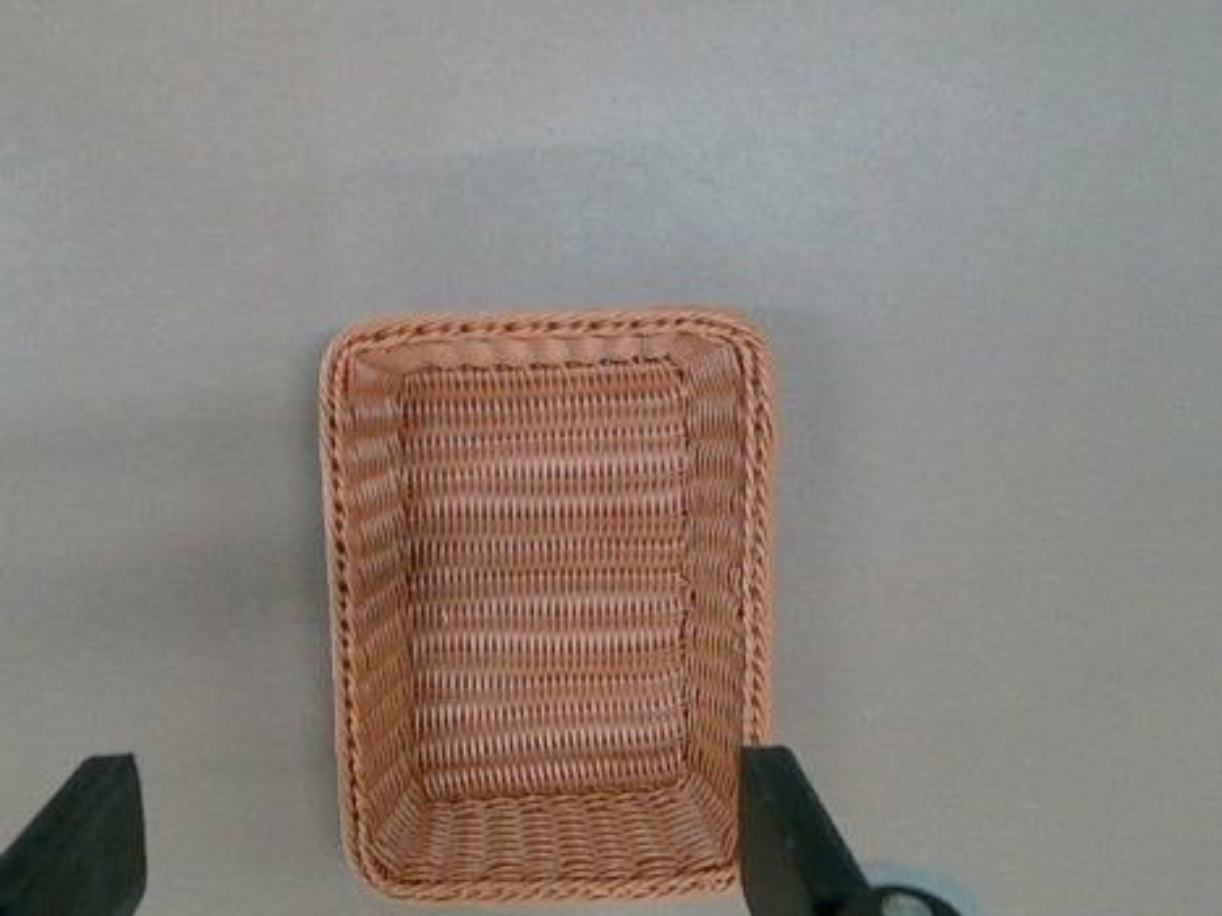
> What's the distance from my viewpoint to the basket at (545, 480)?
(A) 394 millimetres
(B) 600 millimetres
(B) 600 millimetres
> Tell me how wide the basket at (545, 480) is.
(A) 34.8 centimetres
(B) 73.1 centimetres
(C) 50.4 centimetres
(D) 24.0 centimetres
(D) 24.0 centimetres
